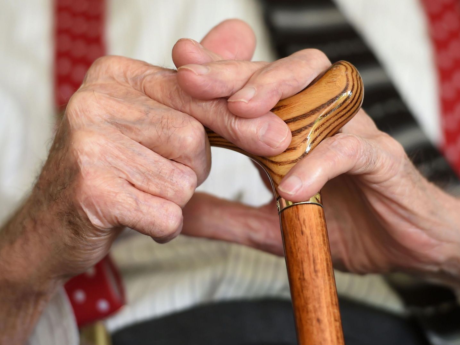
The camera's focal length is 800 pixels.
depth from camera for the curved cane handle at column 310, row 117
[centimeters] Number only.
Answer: 41.0
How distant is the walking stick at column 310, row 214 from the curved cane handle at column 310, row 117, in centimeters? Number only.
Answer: 5.1
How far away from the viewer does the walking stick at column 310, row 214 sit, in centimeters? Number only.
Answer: 39.6
